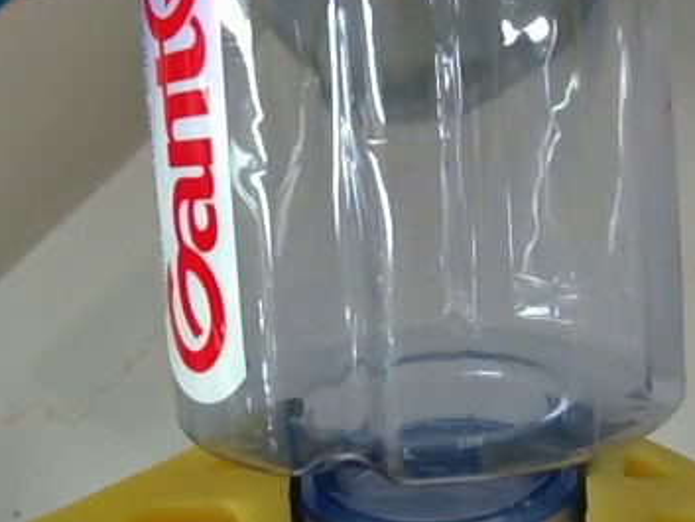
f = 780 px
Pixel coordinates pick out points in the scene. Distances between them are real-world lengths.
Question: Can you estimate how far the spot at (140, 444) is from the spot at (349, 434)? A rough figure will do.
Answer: 396 mm

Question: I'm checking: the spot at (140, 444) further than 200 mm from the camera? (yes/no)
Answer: yes

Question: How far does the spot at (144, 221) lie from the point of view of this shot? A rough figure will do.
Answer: 574 mm

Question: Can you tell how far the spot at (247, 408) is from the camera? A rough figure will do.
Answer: 70 mm

